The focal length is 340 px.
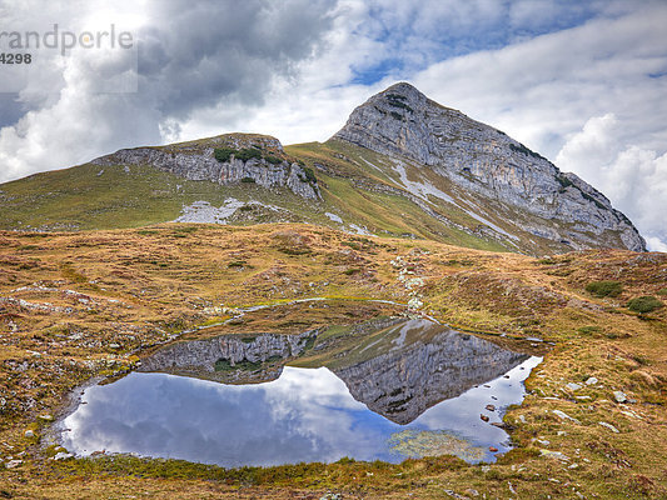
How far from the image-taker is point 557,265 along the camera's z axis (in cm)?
6884

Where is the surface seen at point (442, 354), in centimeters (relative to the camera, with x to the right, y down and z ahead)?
(1229, 1191, 3906)

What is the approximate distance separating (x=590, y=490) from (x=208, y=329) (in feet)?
139

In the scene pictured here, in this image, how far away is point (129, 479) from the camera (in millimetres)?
17664

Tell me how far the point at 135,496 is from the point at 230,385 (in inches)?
611

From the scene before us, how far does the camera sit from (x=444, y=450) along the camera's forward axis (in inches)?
837

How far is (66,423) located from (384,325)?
3780 centimetres

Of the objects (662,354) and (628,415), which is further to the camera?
(662,354)

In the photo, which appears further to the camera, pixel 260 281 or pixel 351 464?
pixel 260 281

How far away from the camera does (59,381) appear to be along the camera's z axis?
2792 cm

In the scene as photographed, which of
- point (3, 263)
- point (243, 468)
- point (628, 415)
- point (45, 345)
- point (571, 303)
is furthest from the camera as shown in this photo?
point (3, 263)

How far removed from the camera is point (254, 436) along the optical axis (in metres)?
22.8

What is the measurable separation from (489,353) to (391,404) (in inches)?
698

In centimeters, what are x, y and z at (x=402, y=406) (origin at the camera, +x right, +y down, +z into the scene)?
(545, 1255, 2736)

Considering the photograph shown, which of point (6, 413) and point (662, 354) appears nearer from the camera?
point (6, 413)

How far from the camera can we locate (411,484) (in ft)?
57.3

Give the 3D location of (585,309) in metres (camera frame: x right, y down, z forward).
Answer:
(33.85, 8.10, 47.06)

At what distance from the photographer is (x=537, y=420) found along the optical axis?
2384 centimetres

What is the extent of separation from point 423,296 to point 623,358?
34.7m

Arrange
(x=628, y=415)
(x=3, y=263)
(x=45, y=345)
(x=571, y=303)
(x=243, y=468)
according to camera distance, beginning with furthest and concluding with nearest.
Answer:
(x=3, y=263), (x=571, y=303), (x=45, y=345), (x=628, y=415), (x=243, y=468)

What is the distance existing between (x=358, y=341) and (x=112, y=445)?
28078 mm

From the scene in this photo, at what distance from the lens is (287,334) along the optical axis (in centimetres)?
4594

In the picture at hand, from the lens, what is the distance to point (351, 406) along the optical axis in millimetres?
27684
